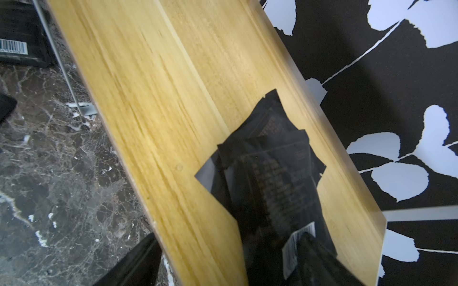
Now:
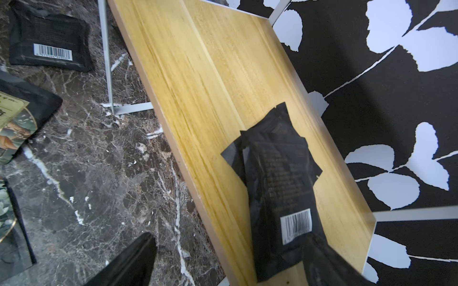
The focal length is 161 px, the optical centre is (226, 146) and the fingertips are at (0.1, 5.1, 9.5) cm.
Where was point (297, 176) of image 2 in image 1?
[300, 186]
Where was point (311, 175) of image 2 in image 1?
[314, 177]
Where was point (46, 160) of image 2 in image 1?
out of view
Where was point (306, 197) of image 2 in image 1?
[310, 209]
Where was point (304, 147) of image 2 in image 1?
[305, 143]
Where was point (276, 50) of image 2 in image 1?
[266, 31]
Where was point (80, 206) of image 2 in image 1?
[42, 225]
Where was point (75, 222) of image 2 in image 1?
[36, 245]
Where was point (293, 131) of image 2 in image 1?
[288, 124]
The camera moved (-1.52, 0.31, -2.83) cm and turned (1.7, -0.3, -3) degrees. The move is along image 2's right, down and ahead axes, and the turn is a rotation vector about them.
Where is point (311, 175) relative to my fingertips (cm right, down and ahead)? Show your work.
In image 1: (314, 177)
Lens distortion: small
Corrected for the turn = (314, 177) rotated by (-1.7, 0.3, 3) degrees = (314, 187)
Disparity in y = 187 - 175 = 12 px
Pixels from centre = 187 - 146 = 41 px
Depth = (focal length · move down - pixels from centre · move ahead) / disparity = (161 · 0.31 - 41 · (-2.83)) / 12 = (49.91 - (-116.03)) / 12 = 165.94 / 12 = 13.8 cm
Right of the camera ≈ 7.3 cm
Down from the camera ≈ 2.3 cm
From the fingertips = (right, down, depth) - fingertips = (7.3, 2.3, 13.8) - (0.1, 5.1, 9.5) = (7.2, -2.8, 4.3) cm
Would closing now pinch that exact spot? no
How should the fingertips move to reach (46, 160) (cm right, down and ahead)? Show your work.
In image 1: out of view, so can't triangulate
Depth ≈ 18.3 cm
Right of the camera ≈ -20.6 cm
Down from the camera ≈ 1.4 cm
From the fingertips = (right, down, depth) - fingertips = (-20.6, 1.4, 18.3) - (0.1, 5.1, 9.5) = (-20.7, -3.7, 8.8) cm
Would closing now pinch that exact spot? no
